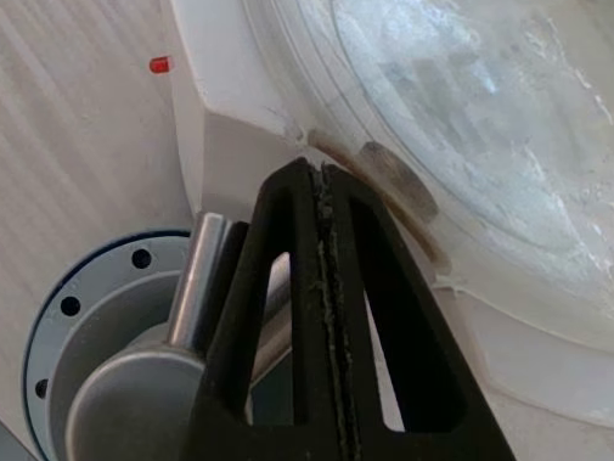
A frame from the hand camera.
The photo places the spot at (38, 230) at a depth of 36 centimeters.
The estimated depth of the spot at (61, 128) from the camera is 36 centimeters.
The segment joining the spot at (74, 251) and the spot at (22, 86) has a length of 8 centimeters.
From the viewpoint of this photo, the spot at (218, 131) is 13 centimeters away.
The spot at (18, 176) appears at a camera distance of 36 centimeters.
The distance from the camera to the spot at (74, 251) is 36 centimeters.
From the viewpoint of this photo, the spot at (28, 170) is 36 centimeters away.
